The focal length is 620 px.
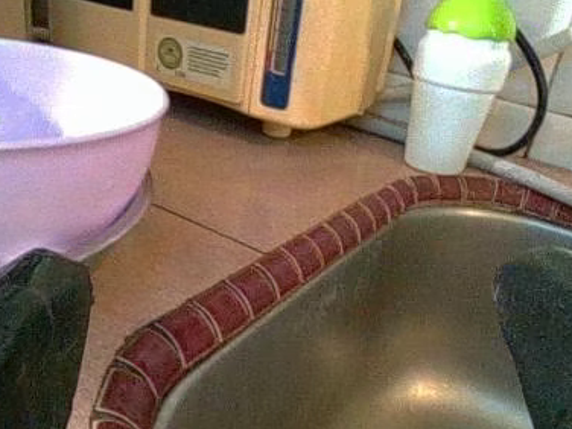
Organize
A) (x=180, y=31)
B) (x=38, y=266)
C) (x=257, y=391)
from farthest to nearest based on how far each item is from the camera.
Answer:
(x=180, y=31)
(x=257, y=391)
(x=38, y=266)

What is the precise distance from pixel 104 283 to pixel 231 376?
0.06m

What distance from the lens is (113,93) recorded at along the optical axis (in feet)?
0.79

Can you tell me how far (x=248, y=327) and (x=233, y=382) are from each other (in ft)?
0.07

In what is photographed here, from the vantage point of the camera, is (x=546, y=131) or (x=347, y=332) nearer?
(x=347, y=332)

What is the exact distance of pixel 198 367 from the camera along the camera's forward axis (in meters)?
0.20

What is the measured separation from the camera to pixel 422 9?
451 millimetres

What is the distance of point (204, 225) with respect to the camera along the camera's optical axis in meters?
0.27

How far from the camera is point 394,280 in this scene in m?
0.34

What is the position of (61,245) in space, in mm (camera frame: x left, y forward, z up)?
(65, 173, -9)

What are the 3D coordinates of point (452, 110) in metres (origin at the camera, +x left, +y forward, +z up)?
(-0.096, 0.360, 0.060)

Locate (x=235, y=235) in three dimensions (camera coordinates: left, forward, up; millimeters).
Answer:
(23, 266, -9)

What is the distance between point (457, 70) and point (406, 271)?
11.6 cm

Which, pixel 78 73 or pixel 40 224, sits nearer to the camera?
pixel 40 224

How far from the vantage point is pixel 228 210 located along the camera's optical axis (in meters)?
0.29

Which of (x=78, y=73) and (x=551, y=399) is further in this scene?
(x=78, y=73)

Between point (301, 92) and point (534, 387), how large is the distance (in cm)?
27.3

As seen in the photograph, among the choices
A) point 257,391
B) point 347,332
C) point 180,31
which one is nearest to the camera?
point 257,391

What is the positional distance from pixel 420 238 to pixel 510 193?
69 millimetres

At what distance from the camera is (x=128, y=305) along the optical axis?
8.06 inches

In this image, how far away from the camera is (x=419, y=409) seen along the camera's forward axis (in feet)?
1.21

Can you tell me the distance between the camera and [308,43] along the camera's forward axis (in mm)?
335

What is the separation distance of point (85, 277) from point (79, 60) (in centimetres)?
18.5
